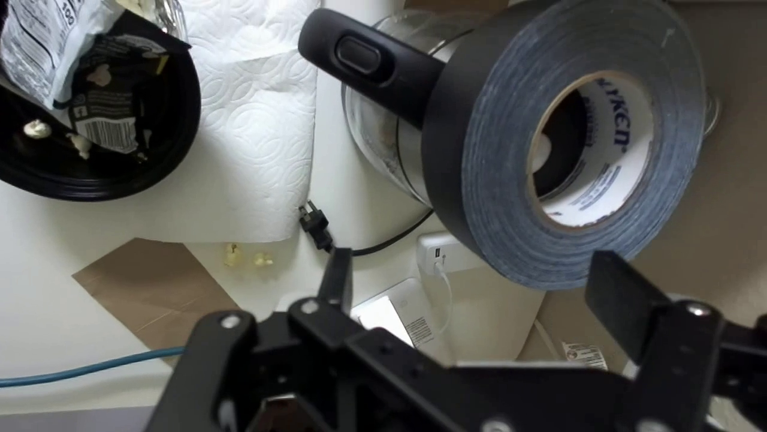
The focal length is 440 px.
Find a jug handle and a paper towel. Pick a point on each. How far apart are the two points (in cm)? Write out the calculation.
Jug handle: at (379, 65), depth ≈ 24.2 cm
Paper towel: at (230, 197), depth ≈ 44.7 cm
Offset in the image plane ≈ 16.7 cm
Depth offset = 44.7 − 24.2 = 20.5 cm
Distance = √(offset in the image plane² + depth offset²) = √(16.7² + 20.5²) = 26.4 cm
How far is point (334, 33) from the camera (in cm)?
25.2
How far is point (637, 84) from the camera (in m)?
0.219
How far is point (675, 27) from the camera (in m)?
0.213
